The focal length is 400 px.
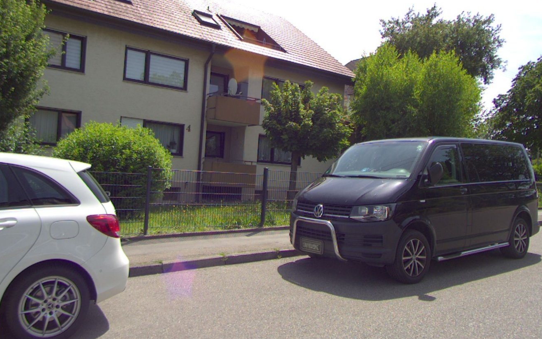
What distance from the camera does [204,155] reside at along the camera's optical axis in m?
16.8

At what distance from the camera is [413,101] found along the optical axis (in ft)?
61.8

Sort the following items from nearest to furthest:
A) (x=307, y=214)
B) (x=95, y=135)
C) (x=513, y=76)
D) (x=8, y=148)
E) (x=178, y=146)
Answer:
(x=307, y=214), (x=8, y=148), (x=95, y=135), (x=178, y=146), (x=513, y=76)

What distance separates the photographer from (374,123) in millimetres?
18963

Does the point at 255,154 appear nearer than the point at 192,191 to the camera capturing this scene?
No

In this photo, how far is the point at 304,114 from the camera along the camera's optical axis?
528 inches

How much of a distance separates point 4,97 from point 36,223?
5334 mm

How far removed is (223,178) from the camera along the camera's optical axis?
55.0ft

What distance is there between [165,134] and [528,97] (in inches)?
1047

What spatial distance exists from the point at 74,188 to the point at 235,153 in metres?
15.4

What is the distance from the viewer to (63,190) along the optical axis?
3.35 m

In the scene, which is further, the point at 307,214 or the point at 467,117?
the point at 467,117

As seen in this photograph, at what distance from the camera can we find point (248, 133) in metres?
18.6

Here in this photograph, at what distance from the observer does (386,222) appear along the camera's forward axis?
522 cm

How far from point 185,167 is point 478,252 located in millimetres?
11745

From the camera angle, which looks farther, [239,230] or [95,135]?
[95,135]

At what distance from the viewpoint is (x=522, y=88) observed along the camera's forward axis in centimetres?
3156

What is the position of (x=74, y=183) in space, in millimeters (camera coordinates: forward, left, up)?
(3451, 1750, -118)

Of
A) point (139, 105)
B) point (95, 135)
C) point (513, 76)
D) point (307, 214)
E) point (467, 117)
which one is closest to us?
point (307, 214)

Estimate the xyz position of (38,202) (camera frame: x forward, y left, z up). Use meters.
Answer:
(3.16, 1.92, -0.26)

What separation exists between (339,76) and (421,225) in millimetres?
16589

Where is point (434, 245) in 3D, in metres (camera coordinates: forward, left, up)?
(5.86, -2.22, -1.00)

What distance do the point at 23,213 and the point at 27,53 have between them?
21.2 feet
